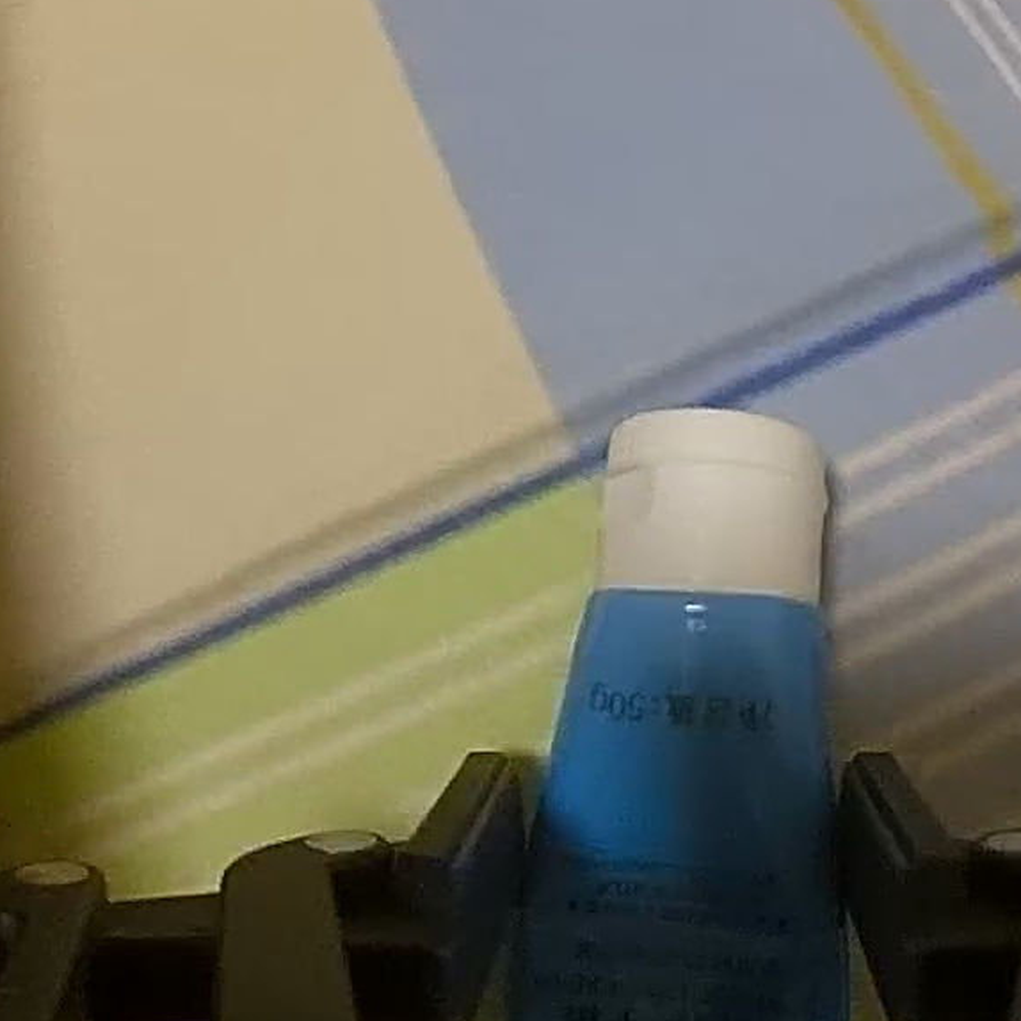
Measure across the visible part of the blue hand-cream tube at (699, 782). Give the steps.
Real span ≈ 3.1 cm
Edge pixels: (546, 772), (830, 791)
Span in pixels = √((830 − 546)² + (791 − 772)²) = 285 px
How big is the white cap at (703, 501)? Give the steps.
Real span ≈ 2.6 cm
Edge pixels: (603, 494), (825, 511)
Span in pixels = √((825 − 603)² + (511 − 494)²) = 223 px
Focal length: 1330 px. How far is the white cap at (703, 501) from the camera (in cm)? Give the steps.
Distance = focal length × real span / span in pixels = 1330 × 2.6 / 223 = 15.5 cm
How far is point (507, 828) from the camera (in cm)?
13.4
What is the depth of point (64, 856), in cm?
16.7
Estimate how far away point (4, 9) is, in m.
0.21
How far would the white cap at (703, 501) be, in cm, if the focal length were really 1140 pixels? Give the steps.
Distance = focal length × real span / span in pixels = 1140 × 2.6 / 223 = 13.3 cm
